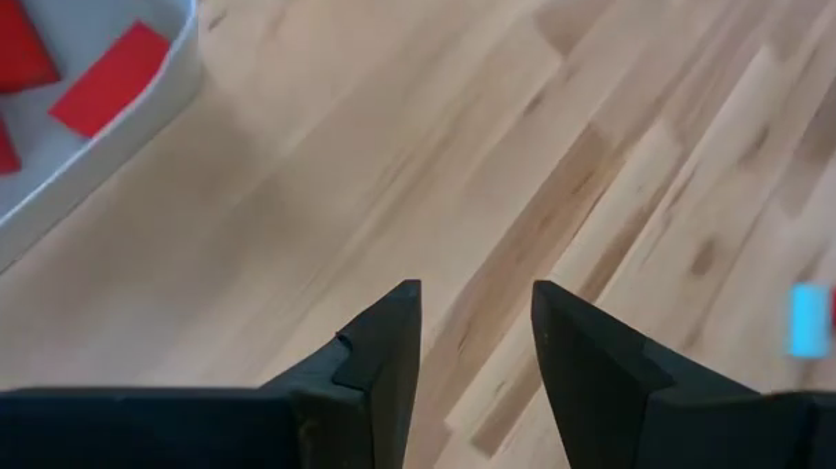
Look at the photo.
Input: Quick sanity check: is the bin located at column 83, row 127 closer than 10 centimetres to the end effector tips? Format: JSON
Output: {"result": false}
